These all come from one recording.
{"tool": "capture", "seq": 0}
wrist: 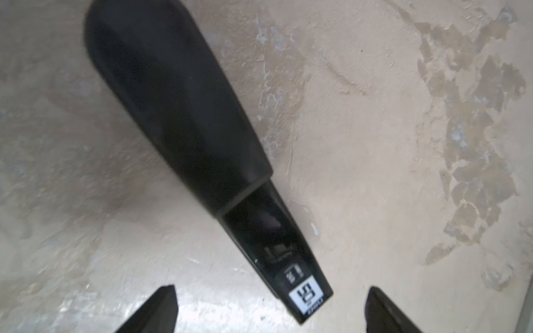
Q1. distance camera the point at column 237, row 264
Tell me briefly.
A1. The point at column 237, row 264 sits about 14.5 cm away.

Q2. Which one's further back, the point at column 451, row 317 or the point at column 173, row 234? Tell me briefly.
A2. The point at column 451, row 317 is more distant.

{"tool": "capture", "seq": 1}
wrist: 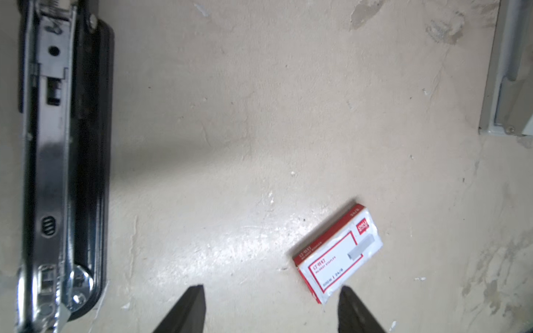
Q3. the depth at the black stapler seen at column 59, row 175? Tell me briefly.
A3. It's about 10.8 cm away.

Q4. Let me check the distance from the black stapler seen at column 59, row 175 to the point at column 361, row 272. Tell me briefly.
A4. The distance is about 22.1 cm.

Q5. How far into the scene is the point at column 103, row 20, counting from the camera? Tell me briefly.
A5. The point at column 103, row 20 sits about 12.9 cm away.

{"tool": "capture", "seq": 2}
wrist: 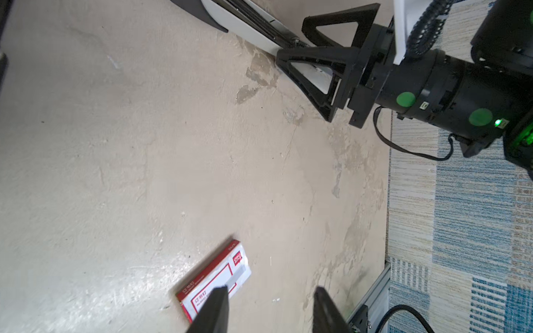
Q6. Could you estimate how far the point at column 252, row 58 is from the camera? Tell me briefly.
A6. 25.0 cm.

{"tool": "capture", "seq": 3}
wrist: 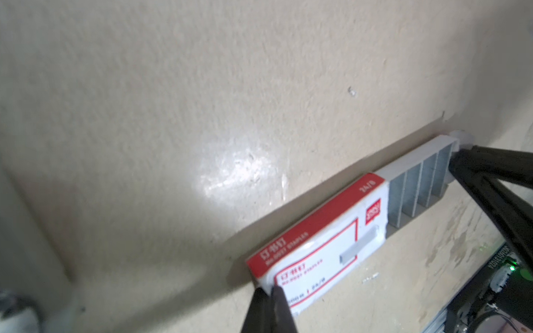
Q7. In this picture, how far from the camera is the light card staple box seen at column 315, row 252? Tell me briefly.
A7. I'd estimate 9.8 cm.

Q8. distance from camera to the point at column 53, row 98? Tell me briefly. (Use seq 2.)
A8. The camera is 13.8 cm from the point at column 53, row 98.

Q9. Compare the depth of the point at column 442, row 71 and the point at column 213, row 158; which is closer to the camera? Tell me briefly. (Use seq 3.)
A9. Looks like the point at column 213, row 158.

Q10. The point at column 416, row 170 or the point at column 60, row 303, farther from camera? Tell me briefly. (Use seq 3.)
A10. The point at column 416, row 170 is further away.

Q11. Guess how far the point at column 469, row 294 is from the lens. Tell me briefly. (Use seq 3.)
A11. Roughly 28.3 cm.

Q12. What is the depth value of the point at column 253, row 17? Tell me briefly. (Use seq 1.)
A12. It's roughly 15.3 cm from the lens.

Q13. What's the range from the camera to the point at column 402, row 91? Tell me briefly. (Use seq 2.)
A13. Approximately 21.5 cm.

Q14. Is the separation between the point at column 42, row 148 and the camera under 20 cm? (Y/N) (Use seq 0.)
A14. Y.

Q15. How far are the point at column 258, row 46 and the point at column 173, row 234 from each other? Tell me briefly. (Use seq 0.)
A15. I'd say 10.6 cm.

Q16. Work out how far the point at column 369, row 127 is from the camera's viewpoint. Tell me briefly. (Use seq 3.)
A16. Roughly 10.9 cm from the viewpoint.

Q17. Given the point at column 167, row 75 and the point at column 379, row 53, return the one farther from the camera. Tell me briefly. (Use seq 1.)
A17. The point at column 379, row 53 is further away.

